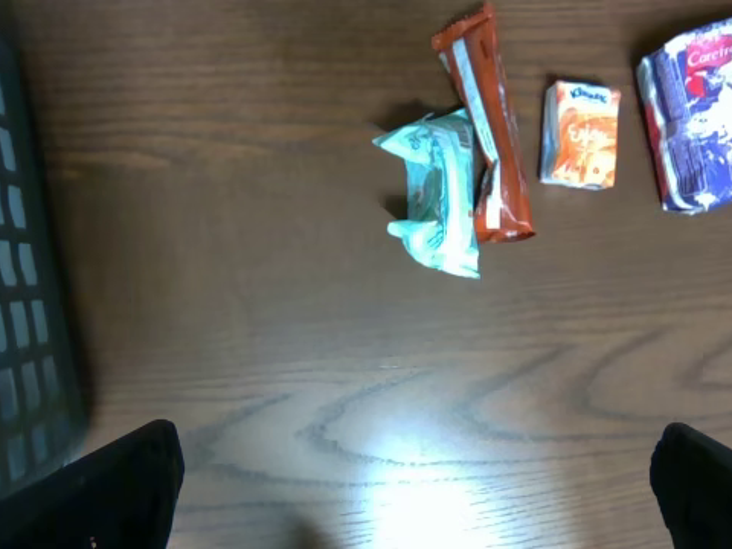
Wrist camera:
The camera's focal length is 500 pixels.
**To get my fingers lined up with the pale green packet at (x=432, y=142), which way and how far do I move sideways? Answer in a sentence.**
Measured left/right from the fingertips, the pale green packet at (x=432, y=142) sits 0.012 m to the right.

**How far forward until the jaws are level with the red snack packet at (x=465, y=43)? Answer in a sentence.**
The forward distance from the fingertips along the gripper's pointing direction to the red snack packet at (x=465, y=43) is 0.332 m.

**Give the along-axis distance from the fingertip plane to the pale green packet at (x=432, y=142). Answer in a sentence.**
The pale green packet at (x=432, y=142) lies ahead of the gripper tips, along the gripper axis, by 0.269 m.

**Relative to my fingertips, how far to the side is the red snack packet at (x=465, y=43)? Answer in a sentence.**
The left-right offset of the red snack packet at (x=465, y=43) with respect to the end effector is 0.037 m to the right.

